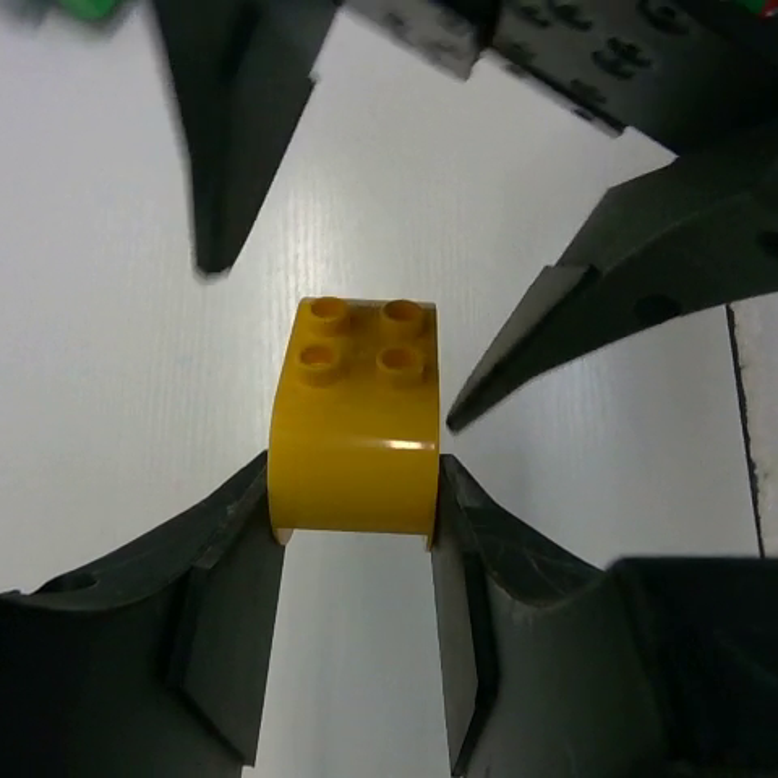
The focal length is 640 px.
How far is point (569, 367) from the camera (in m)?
0.376
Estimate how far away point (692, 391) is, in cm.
37.9
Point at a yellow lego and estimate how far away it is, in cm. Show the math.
Position in the image: (355, 414)
Opposite edges: (272, 416), (437, 420)
Apparent span = √((437 − 272)² + (420 − 416)²) = 165 px
Actual span ≈ 3.2 cm
Distance from the camera = focal length × actual span / apparent span = 640 × 3.2 / 165 = 12.4 cm
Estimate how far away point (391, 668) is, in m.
0.335
